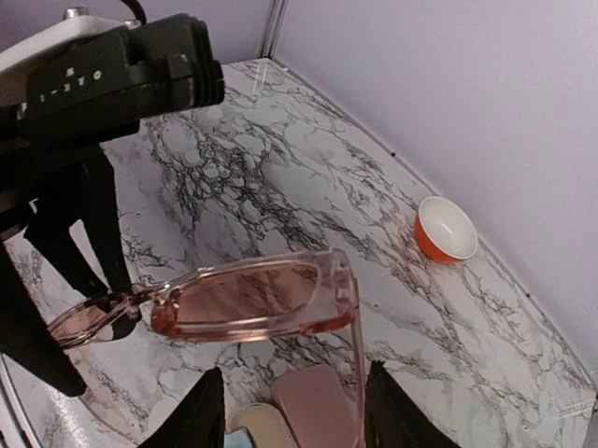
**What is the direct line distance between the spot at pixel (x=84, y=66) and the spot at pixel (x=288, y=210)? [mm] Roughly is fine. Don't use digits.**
Four hundred ten millimetres

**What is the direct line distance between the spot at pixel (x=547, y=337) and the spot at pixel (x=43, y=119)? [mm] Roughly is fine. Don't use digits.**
Seven hundred nine millimetres

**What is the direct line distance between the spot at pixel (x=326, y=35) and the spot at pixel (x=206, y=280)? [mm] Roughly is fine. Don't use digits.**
Seven hundred three millimetres

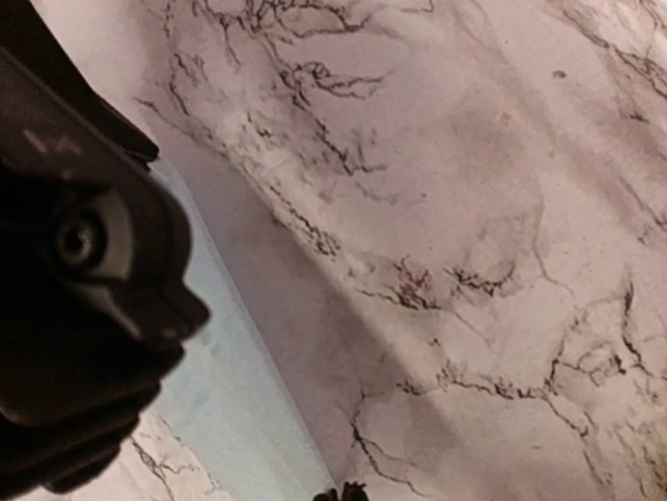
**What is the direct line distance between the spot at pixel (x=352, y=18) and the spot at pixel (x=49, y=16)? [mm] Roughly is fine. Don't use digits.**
One hundred fifty-two millimetres

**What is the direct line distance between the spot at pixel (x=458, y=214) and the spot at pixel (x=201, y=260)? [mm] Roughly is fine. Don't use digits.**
Eighty-five millimetres

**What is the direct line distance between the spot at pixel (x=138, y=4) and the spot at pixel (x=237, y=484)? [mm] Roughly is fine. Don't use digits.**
One hundred ninety-five millimetres

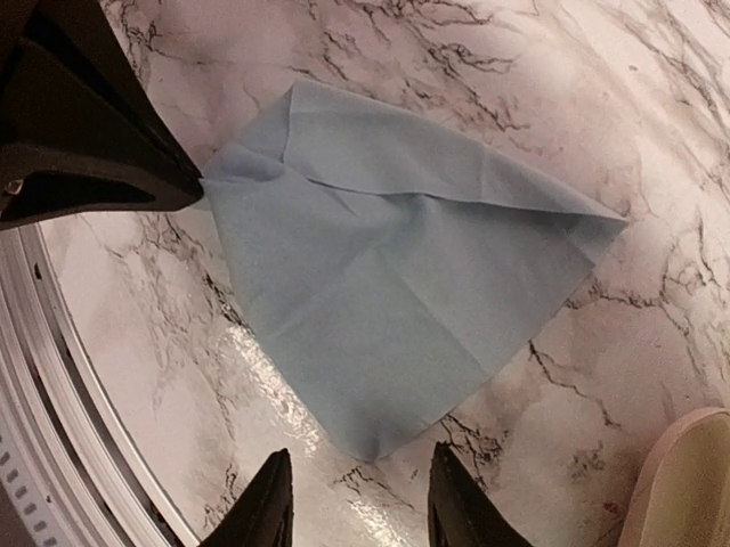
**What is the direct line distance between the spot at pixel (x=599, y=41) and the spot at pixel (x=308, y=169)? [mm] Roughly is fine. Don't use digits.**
One hundred forty-eight millimetres

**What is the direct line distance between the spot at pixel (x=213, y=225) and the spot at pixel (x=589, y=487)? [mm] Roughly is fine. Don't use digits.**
One hundred seventy-seven millimetres

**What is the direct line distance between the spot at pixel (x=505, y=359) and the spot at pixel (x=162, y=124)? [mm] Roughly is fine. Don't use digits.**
One hundred thirty-one millimetres

